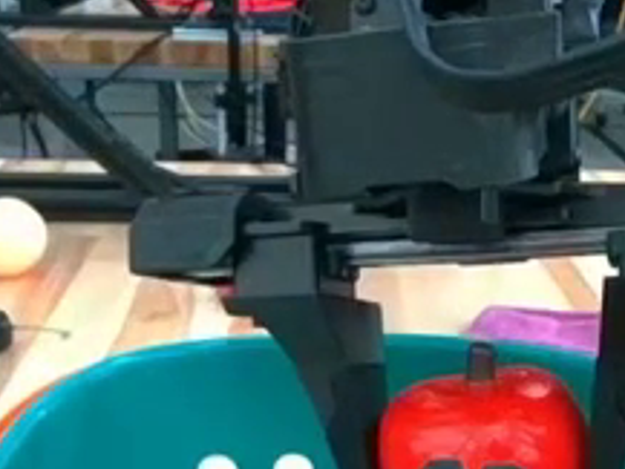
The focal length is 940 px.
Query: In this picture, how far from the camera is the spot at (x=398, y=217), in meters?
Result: Around 0.249 meters.
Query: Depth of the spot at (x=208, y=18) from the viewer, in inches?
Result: 73.8 inches.
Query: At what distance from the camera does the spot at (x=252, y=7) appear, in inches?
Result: Depth: 70.0 inches.
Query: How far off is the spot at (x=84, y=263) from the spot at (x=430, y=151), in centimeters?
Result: Estimated: 52.0 centimeters.
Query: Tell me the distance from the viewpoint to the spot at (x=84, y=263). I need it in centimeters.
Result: Depth: 68.0 centimeters.
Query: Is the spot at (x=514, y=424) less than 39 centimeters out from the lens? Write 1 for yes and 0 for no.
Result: 1
